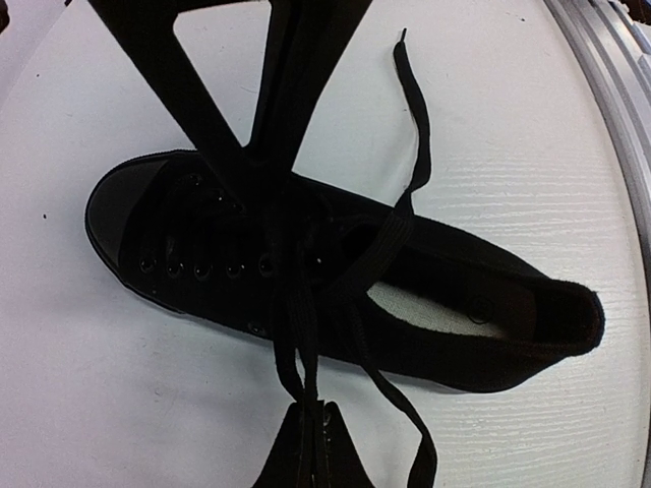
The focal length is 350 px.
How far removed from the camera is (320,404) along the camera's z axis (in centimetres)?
8.5

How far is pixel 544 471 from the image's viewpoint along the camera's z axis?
120mm

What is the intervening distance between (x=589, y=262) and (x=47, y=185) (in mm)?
416

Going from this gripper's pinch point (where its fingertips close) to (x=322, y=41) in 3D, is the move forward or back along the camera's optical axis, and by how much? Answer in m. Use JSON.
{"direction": "back", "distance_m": 0.019}

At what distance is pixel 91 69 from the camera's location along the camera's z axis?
0.303 metres

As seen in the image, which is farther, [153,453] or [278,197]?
[153,453]

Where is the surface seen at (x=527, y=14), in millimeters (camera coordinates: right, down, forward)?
(183, -193, 219)

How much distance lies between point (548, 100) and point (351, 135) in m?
0.142

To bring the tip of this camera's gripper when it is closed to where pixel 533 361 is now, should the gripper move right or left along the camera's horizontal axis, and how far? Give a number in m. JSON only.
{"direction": "right", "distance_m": 0.069}

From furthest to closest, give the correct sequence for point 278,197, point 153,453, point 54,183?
point 54,183
point 153,453
point 278,197

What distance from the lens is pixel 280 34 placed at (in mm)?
83

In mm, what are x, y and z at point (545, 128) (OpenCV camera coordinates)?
(147, -70, 181)

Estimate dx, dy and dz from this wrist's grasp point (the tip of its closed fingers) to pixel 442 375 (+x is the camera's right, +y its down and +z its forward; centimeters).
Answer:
(4.4, -0.4, 1.5)

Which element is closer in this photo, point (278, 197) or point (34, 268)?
point (278, 197)

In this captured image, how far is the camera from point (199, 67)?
254 mm

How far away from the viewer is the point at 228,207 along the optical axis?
15.1 centimetres

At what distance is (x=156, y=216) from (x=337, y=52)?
0.115m

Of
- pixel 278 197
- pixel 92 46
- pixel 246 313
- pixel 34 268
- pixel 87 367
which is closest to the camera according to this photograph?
pixel 278 197

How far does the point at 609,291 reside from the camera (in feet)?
0.466

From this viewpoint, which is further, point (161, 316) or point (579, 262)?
point (161, 316)

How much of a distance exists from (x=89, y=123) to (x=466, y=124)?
31.6cm

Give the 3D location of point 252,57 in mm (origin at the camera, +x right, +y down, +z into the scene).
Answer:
(-51, -142, 246)

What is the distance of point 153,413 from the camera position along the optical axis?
0.166 m

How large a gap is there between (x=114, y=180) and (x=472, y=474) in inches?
9.51

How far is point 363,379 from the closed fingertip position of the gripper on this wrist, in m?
0.068

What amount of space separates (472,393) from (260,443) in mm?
107

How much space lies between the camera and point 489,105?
194mm
